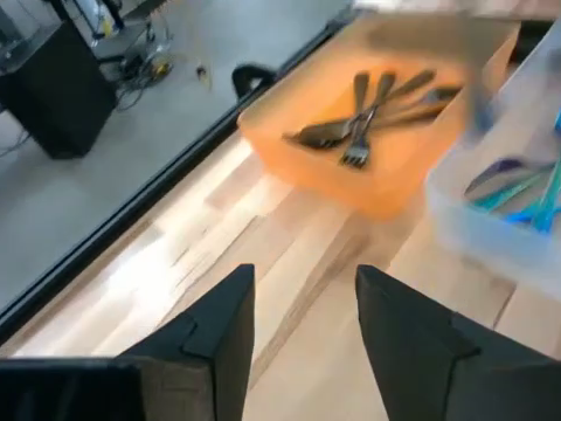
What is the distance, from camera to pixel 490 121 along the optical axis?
0.326 metres

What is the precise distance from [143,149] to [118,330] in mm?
2000

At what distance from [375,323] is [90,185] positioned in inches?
89.53

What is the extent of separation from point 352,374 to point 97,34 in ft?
12.198

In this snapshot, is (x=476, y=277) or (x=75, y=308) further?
(x=75, y=308)

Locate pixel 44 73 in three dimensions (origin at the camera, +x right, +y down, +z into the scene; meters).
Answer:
(-1.298, -0.756, 2.044)

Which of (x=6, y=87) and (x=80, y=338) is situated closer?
(x=80, y=338)

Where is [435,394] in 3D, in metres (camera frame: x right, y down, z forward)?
(0.027, 0.032, 0.065)

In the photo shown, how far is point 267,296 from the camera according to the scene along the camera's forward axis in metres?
0.329

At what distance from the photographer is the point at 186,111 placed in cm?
233.5

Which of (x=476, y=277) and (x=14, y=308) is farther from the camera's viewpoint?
(x=14, y=308)

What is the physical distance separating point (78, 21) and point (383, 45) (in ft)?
11.275

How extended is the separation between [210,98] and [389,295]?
242.5 cm

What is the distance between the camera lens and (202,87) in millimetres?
2487

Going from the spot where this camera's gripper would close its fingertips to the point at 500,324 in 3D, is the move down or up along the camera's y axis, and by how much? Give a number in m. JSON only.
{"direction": "down", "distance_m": 0.060}

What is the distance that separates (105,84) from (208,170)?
2.513 metres

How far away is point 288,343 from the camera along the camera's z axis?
296 mm

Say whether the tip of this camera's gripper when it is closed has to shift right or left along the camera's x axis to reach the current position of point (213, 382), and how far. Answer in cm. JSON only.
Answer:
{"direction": "left", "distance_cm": 1.8}

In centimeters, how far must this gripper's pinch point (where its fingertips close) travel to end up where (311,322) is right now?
20.6

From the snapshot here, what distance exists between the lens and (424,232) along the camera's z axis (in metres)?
0.330

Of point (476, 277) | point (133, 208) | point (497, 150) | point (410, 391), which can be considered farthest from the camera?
point (133, 208)

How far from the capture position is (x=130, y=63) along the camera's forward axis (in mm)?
2906

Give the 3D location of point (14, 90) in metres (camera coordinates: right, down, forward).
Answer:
(-1.392, -0.627, 1.935)

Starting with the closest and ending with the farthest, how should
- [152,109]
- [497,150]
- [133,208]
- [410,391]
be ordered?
[410,391]
[497,150]
[133,208]
[152,109]

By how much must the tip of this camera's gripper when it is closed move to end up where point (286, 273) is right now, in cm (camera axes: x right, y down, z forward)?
(-0.2, 3.6, 23.0)

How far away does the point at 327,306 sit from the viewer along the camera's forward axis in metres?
0.308

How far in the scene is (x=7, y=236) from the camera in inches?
77.64
